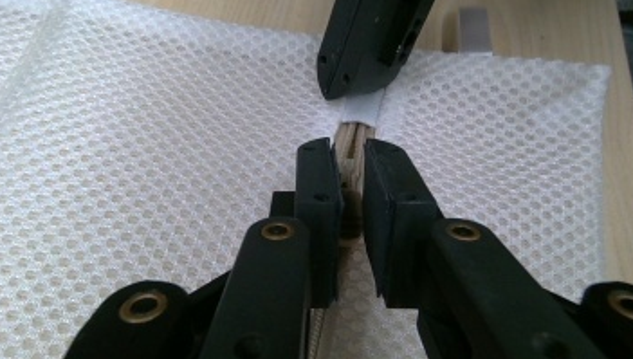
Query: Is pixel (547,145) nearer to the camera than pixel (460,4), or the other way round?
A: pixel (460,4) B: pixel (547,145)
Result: B
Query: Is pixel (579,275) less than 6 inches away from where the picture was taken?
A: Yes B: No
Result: A
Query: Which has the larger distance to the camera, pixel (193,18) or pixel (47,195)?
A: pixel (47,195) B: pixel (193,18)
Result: B
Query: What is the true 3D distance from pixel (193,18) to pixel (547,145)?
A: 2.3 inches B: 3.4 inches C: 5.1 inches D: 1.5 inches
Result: C
